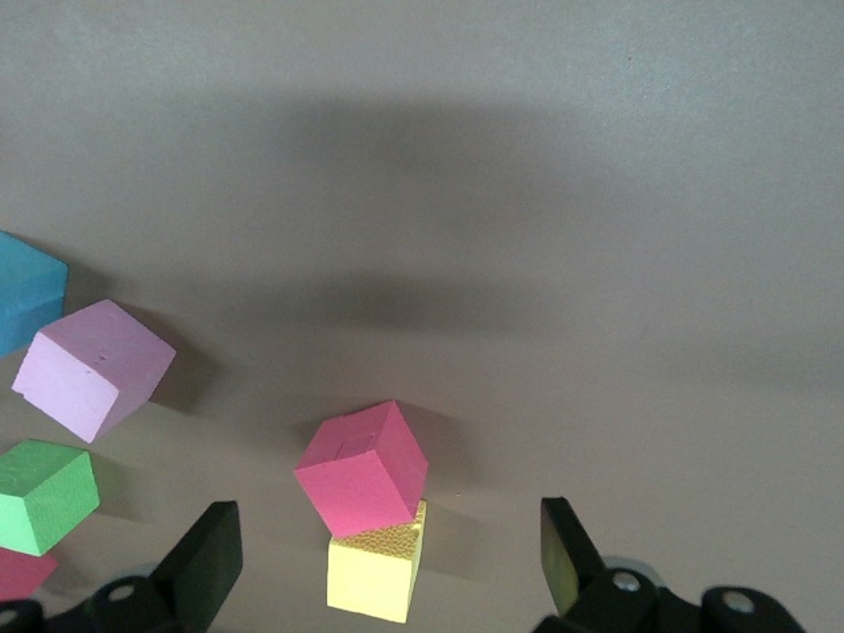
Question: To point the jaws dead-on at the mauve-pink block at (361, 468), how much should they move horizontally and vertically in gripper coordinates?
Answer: left 2.7cm / down 5.0cm

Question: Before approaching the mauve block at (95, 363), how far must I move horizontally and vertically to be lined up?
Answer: left 20.0cm / up 1.2cm

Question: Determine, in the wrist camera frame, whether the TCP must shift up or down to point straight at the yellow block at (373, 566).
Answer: down

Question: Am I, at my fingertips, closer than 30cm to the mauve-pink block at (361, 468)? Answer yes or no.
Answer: yes

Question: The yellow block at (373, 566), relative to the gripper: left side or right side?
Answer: left

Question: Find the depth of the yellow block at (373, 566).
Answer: 34.5cm

